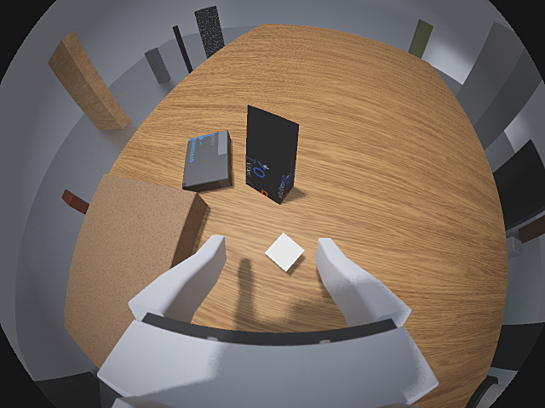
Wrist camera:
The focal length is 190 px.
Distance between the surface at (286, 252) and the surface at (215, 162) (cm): 12.2 centimeters
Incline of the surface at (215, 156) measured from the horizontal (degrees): 0 degrees
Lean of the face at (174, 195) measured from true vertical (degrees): 90 degrees
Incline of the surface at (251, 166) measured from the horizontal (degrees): 73 degrees
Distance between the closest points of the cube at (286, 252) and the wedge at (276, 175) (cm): 3.5 centimeters
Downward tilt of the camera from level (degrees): 66 degrees
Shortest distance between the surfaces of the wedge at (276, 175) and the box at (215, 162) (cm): 1.5 centimeters
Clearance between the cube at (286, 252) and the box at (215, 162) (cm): 8.0 centimeters
